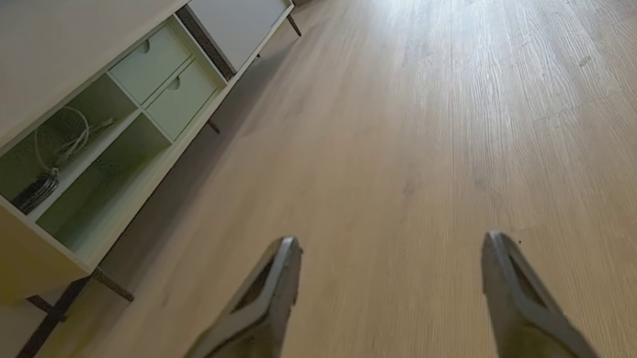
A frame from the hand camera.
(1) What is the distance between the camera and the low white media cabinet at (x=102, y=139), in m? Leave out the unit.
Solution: 1.483
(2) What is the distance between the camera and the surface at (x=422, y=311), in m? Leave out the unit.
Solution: 0.740
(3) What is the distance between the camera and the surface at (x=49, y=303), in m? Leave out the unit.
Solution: 1.552
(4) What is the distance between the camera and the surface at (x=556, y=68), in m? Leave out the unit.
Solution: 1.024
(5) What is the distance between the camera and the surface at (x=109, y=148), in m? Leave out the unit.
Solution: 1.723
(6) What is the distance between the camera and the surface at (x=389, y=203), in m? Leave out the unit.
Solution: 1.019
